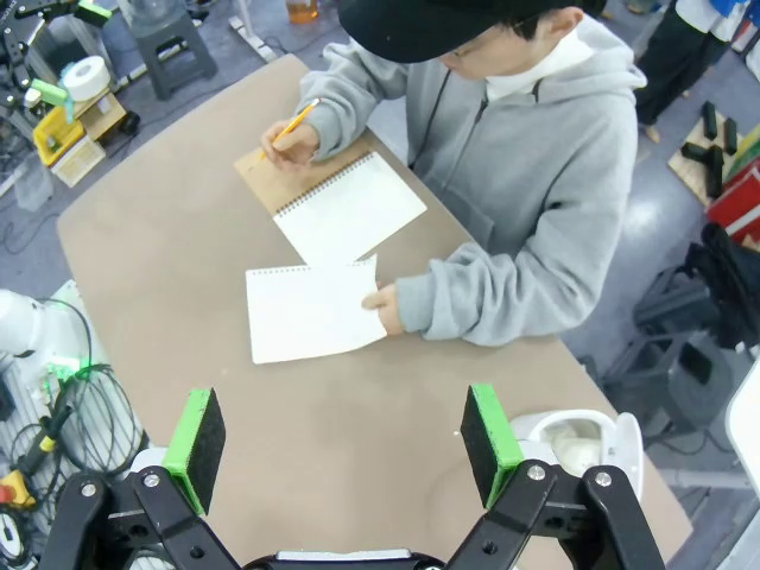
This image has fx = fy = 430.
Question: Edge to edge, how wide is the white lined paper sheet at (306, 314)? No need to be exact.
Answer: approximately 17 cm

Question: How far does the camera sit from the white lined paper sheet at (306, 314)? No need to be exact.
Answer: approximately 63 cm

